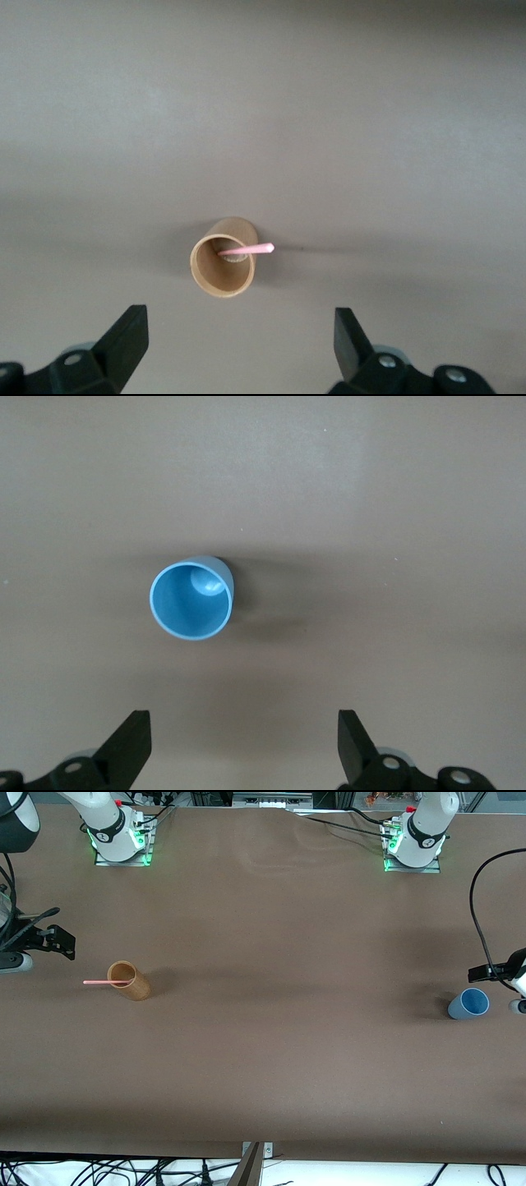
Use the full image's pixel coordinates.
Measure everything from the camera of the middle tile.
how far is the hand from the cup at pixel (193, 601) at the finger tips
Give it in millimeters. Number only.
243
